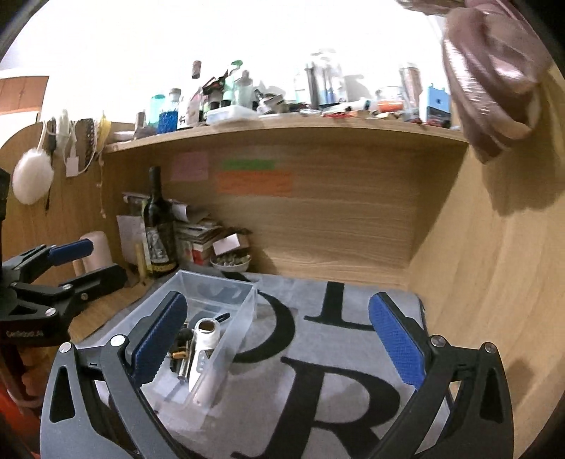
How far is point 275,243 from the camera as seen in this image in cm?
57.7

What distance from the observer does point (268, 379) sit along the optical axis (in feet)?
0.846

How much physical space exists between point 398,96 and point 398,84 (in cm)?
15.0

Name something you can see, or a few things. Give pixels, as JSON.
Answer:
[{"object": "desk", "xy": [494, 317]}]

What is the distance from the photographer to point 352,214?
19.73 inches

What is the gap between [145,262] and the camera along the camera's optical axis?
514 mm

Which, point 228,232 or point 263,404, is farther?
point 228,232

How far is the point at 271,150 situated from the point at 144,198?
13.59 inches

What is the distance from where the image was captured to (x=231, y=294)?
388 millimetres

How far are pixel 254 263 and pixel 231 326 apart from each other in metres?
0.340

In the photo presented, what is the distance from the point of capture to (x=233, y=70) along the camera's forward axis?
41.1 centimetres

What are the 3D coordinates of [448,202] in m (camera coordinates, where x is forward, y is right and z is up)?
(0.293, 0.305, 0.055)

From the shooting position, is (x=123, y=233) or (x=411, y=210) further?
(x=123, y=233)

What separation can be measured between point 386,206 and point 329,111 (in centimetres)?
28.9

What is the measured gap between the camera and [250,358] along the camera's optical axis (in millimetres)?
297

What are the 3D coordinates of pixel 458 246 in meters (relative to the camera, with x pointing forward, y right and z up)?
(0.253, 0.287, -0.019)

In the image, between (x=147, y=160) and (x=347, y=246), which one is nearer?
(x=347, y=246)

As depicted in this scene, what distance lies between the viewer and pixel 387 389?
217 mm
